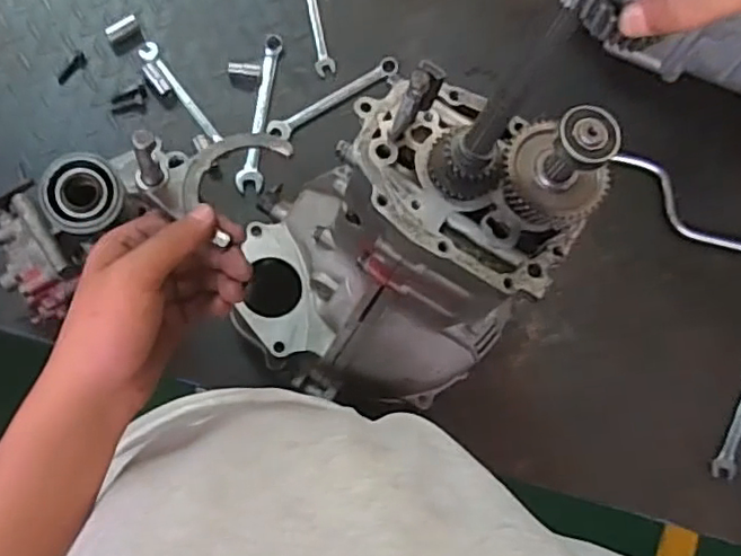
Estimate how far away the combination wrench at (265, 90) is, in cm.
79.6
